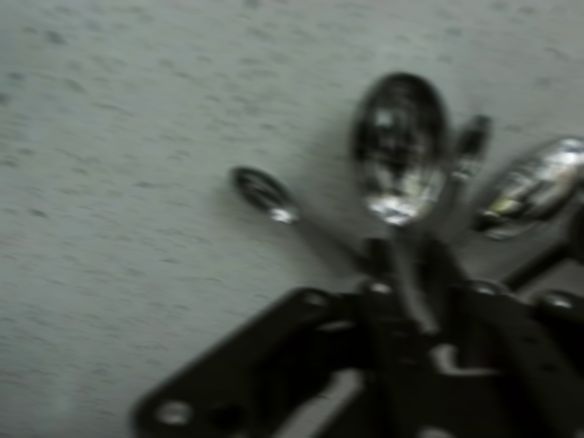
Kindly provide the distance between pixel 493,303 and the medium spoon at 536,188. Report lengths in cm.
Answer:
about 5.4cm
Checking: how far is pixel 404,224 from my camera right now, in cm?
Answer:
about 15.0cm
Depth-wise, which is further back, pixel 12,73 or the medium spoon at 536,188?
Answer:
the medium spoon at 536,188
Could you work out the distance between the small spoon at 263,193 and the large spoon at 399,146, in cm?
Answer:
about 4.6cm
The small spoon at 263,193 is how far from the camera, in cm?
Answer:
about 14.5cm
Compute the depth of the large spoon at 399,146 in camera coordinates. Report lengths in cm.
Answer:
about 13.3cm
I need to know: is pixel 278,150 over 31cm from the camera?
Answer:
no
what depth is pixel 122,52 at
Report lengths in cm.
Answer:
about 12.3cm
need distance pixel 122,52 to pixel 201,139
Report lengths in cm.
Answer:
about 3.1cm
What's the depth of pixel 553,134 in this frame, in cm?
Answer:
about 14.9cm
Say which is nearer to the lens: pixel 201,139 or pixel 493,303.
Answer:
pixel 493,303
